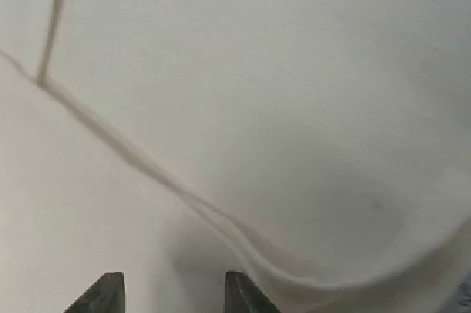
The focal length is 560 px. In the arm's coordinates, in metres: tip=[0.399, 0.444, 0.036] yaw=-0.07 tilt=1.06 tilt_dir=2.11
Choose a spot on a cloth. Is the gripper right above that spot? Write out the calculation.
Cloth: at (309, 80)
Where the gripper would land: (211, 278)
Error right in the image ≈ 0.032 m
Error up in the image ≈ 0.051 m
Image right, in the arm's axes = (cos(yaw), sin(yaw)) = (cos(-0.07), sin(-0.07)) = (0.998, -0.070)
Image up, in the arm's axes = (-sin(yaw), cos(yaw)) = (0.070, 0.998)
Move = error right × image right + error up × image up = 0.032 × (0.998, -0.070) + 0.051 × (0.070, 0.998) = (0.036, 0.049) m
New position = tip + move = (0.399, 0.444) + (0.036, 0.049) = (0.435, 0.493) m
Distance to move = √(0.036² + 0.049²) = 0.061 m
Lined up (within 0.02 m)? 0.061 ≥ 0.02, so no
